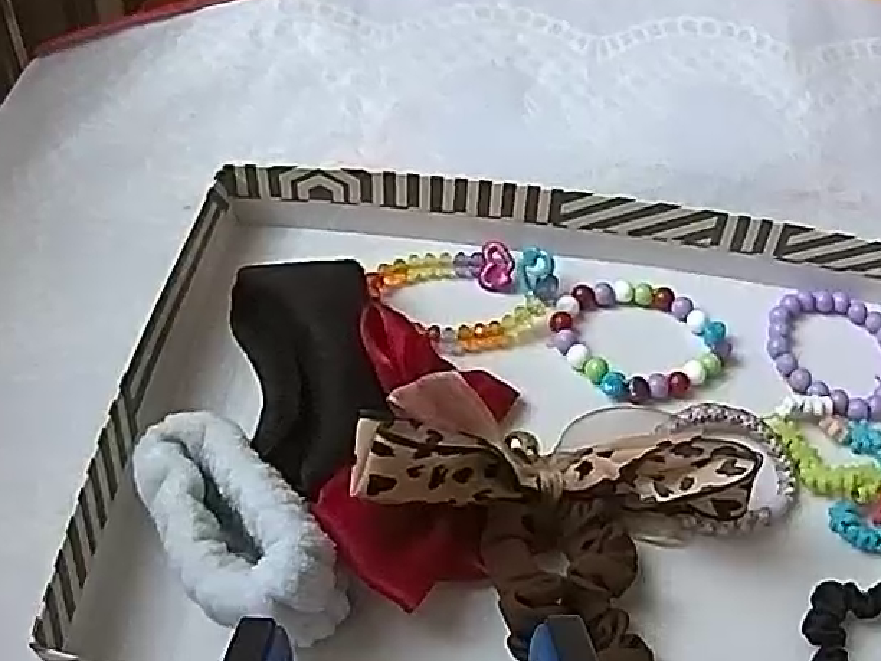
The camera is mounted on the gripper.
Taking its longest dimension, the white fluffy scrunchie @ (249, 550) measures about 9 cm.
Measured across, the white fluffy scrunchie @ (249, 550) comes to 4 cm.
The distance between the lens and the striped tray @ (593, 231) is 37 cm.
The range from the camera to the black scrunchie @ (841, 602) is 27 cm.
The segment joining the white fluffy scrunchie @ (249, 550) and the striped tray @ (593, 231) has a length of 21 cm.
